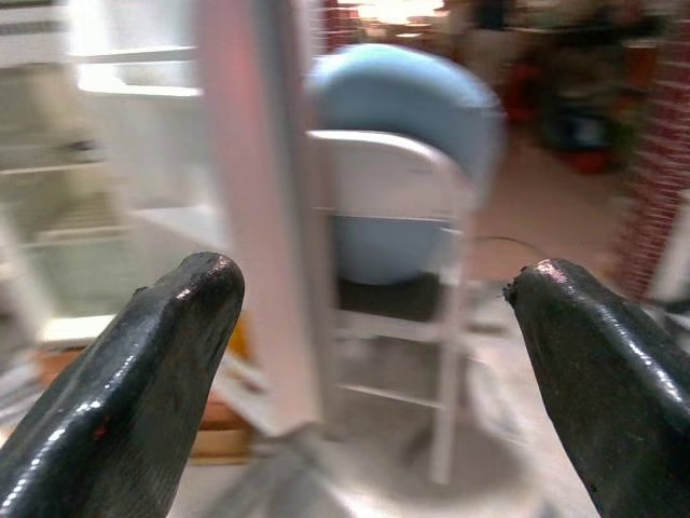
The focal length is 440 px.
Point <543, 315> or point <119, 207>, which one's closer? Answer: Point <543, 315>.
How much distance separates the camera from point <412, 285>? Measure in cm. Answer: About 86.9 centimeters.
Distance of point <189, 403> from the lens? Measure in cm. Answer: About 7.5 centimeters.
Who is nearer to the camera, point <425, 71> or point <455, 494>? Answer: Point <425, 71>.
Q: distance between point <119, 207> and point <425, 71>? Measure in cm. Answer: About 58.6 centimeters.
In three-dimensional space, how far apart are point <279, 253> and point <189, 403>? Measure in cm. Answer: About 50.7 centimeters.
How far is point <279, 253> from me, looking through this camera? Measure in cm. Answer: About 57.8 centimeters.
